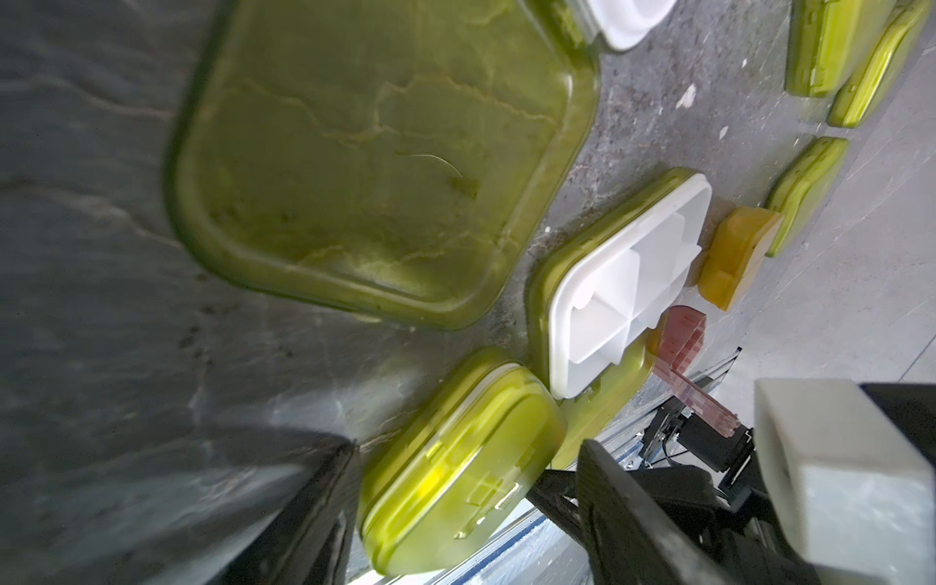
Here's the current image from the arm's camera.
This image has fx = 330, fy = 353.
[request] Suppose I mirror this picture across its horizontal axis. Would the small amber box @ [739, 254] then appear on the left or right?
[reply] Right
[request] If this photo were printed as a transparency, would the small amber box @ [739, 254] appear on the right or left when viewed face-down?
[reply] Left
